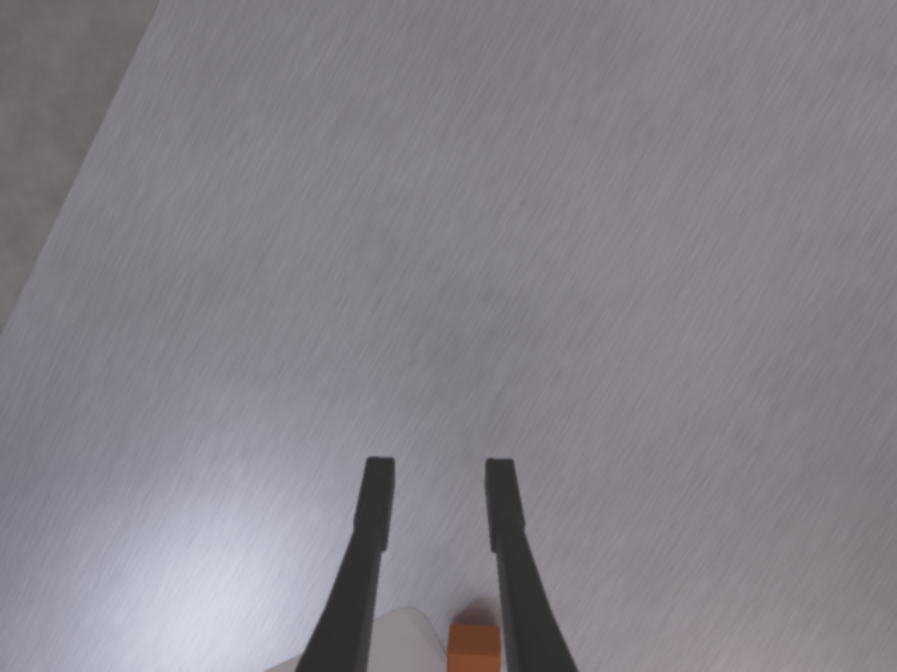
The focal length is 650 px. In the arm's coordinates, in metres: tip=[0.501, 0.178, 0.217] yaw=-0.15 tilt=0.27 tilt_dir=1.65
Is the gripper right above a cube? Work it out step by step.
Cube: at (474, 648)
Going straight down, the gripper lands at: (459, 387)
Offset right in the image ≈ 0.009 m
Offset up in the image ≈ -0.114 m
Image right, in the arm's axes = (cos(yaw), sin(yaw)) = (cos(-0.15), sin(-0.15)) = (0.989, -0.149)
Image up, in the arm's axes = (-sin(yaw), cos(yaw)) = (0.149, 0.989)
Move = offset right * image right + offset up * image up = 0.009 * (0.989, -0.149) + (-0.114) * (0.149, 0.989) = (-0.008, -0.114) m
Goal = tip + move = (0.501, 0.178) + (-0.008, -0.114) = (0.493, 0.064) m
Length of the move = sqrt((-0.008)^2 + (-0.114)^2) = 0.114 m
Lined up (within 0.02 m)? 0.114 >= 0.02, so no
